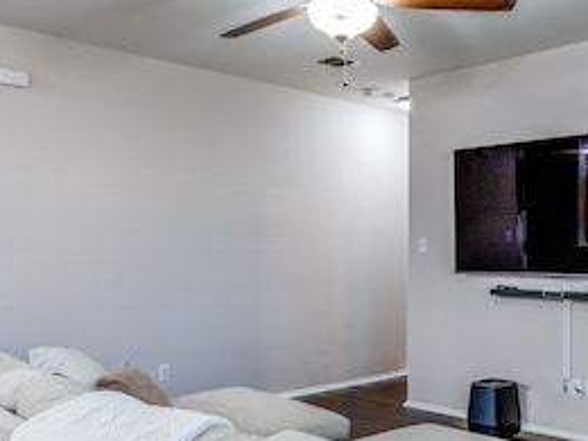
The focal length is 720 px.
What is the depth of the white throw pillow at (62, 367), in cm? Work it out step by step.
Edges: (29, 349), (104, 376)
True size ≈ 31.0 cm
Apparent size = √((104 - 29)² + (376 - 349)²) = 80 px
Distance = focal length · true size / apparent size = 720 · 31.0 / 80 = 279.0 cm
